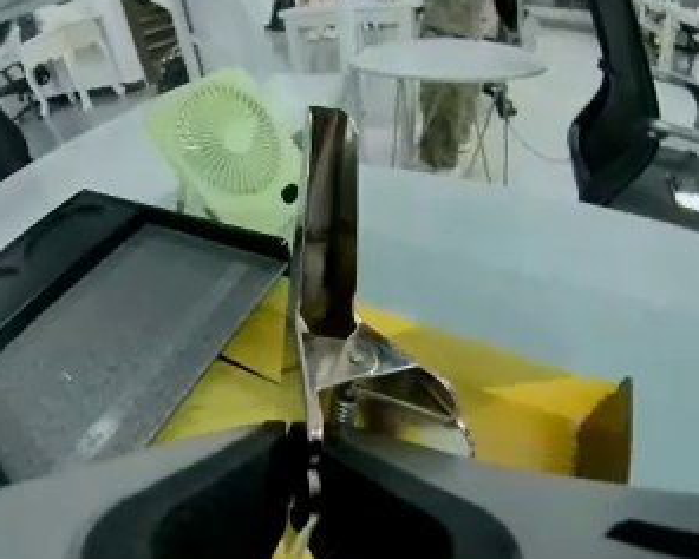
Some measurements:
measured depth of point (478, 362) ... 7.7 in
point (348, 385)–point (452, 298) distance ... 7.2 in
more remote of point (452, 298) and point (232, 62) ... point (232, 62)
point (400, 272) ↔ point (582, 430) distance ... 6.8 in
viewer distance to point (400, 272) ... 11.8 in
